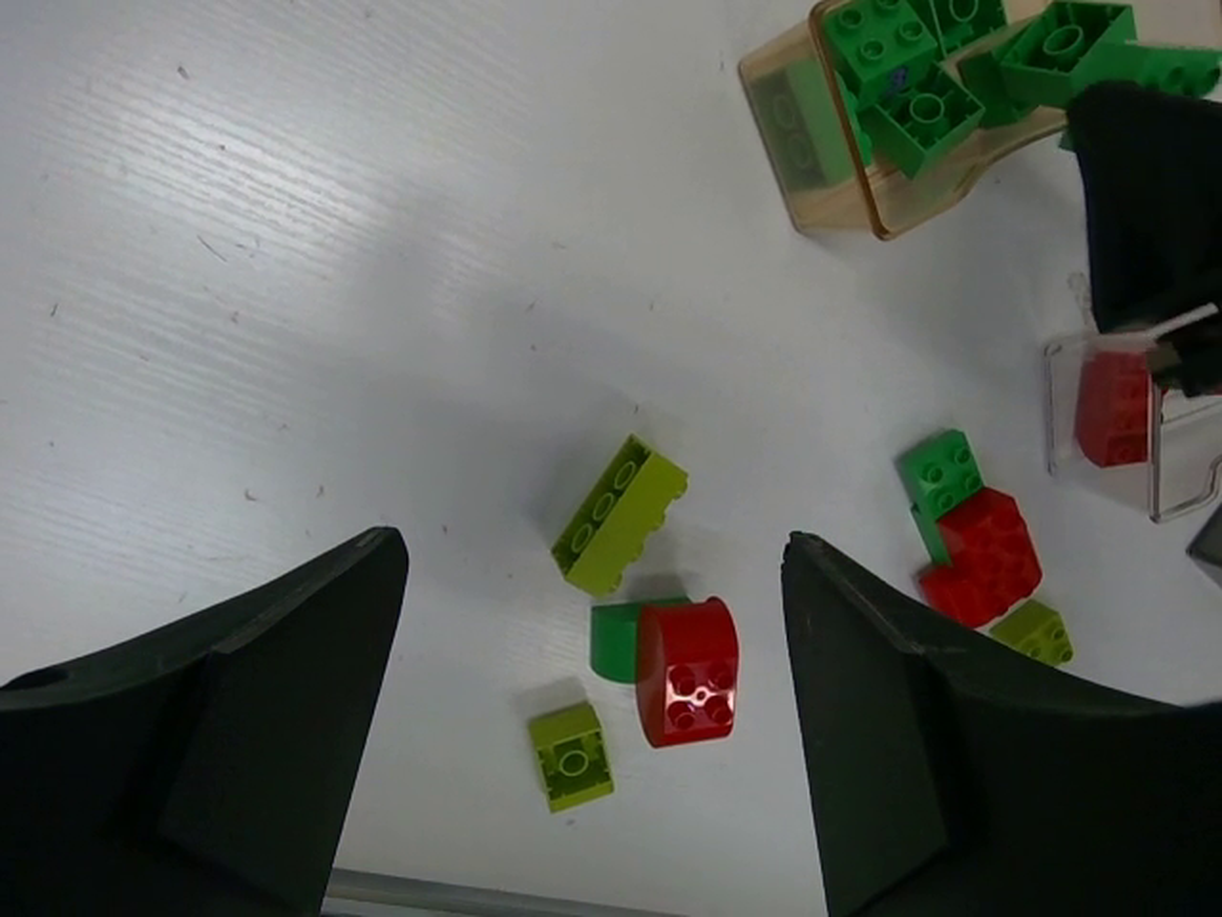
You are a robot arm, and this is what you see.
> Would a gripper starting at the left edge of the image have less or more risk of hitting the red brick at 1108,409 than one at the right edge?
less
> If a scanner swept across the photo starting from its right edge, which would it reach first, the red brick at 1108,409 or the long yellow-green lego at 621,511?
the red brick
